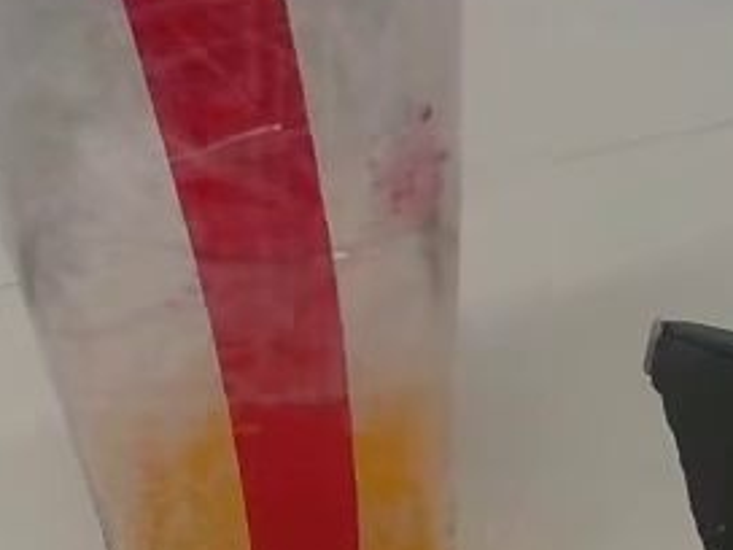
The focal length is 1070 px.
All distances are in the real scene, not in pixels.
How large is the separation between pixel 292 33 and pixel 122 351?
3.7cm

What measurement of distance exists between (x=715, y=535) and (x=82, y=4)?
0.234ft

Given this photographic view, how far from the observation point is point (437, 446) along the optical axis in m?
0.123

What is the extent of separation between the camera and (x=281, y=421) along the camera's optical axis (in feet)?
0.361

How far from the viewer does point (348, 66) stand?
0.090 meters

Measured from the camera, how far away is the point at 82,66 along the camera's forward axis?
88mm

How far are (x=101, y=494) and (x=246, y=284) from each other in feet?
0.114

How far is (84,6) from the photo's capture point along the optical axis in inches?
3.34

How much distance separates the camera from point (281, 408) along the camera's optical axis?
4.29 inches

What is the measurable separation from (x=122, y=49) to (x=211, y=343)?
0.101 feet

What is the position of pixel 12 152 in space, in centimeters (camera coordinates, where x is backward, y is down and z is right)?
(-9.3, -1.1, -3.2)

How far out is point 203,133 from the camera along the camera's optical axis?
9.2cm

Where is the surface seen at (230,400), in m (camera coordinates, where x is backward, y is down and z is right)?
(-0.108, 0.013, -0.014)

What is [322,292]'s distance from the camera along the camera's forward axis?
0.102 metres

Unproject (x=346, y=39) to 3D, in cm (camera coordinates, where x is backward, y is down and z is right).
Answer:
(-8.9, -2.0, -0.2)

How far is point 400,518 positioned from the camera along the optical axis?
121mm
